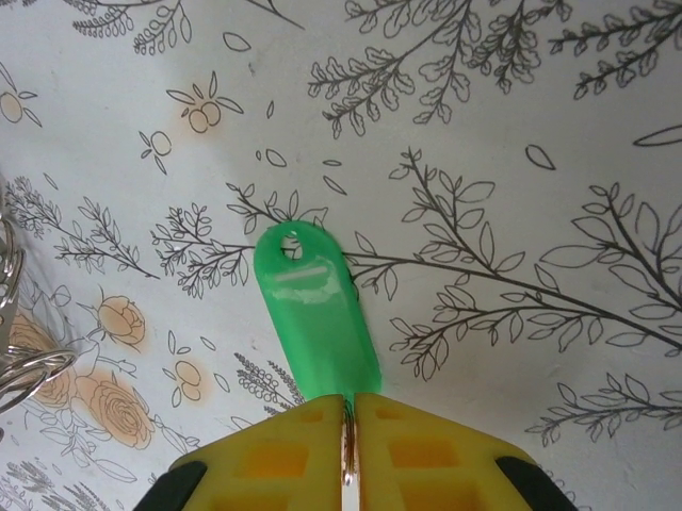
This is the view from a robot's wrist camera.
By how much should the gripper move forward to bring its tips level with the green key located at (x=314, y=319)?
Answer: 8 mm.
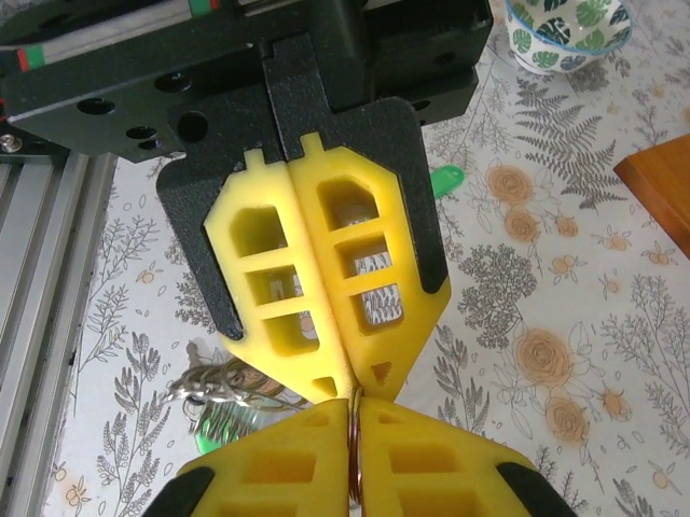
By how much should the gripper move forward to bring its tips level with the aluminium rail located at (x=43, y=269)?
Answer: 188 mm.
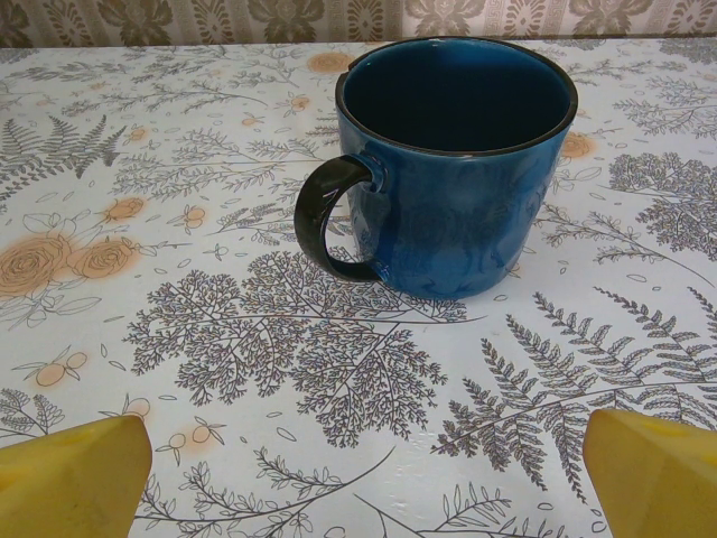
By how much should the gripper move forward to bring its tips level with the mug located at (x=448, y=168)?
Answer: 69 mm.
